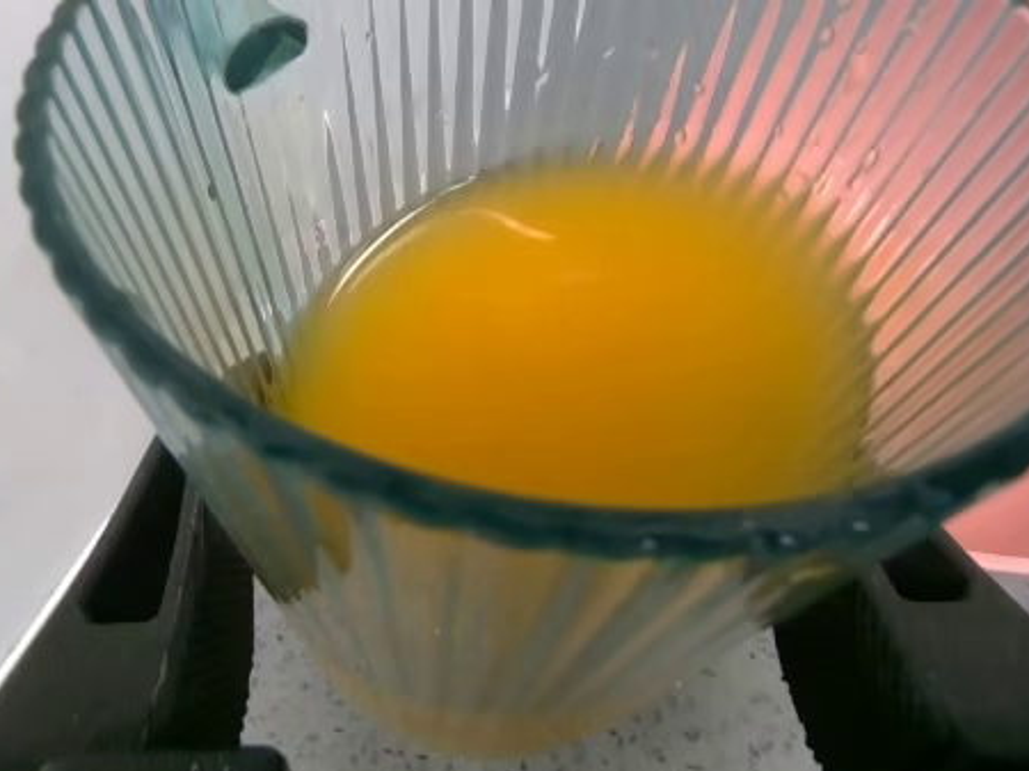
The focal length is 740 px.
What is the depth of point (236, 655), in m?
0.089
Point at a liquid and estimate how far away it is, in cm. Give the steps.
Pixel: (584, 344)
Edges: (321, 302), (868, 370)
Span in pixels = sqrt((868 - 321)^2 + (370 - 302)^2) = 551 px
Real span: about 8.3 cm
Distance from the camera = focal length * real span / span in pixels = 740 * 8.3 / 551 = 11.1 cm
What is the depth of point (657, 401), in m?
0.106
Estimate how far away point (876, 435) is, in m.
0.084
